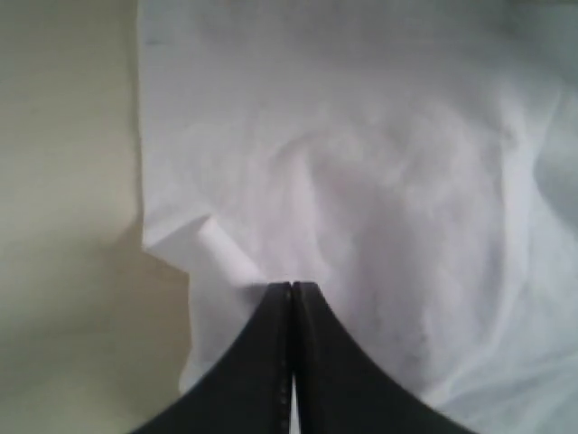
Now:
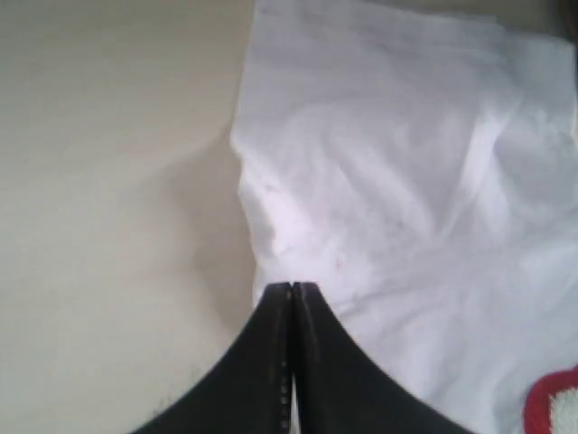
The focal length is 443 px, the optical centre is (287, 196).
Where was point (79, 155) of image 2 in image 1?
out of view
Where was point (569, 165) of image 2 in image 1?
out of view
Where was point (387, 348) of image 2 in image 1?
out of view
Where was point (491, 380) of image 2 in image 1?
out of view
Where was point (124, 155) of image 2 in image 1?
out of view
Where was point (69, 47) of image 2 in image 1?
out of view
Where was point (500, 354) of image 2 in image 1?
out of view
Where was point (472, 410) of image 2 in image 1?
out of view
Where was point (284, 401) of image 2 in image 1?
on the gripper
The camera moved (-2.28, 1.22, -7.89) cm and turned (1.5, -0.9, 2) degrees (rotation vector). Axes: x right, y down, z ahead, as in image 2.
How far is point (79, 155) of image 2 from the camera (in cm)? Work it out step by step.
In image 1: out of view, so can't triangulate
Depth ≈ 25.9 cm
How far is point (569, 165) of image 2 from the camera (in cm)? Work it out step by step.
In image 1: out of view, so can't triangulate
Depth ≈ 23.8 cm
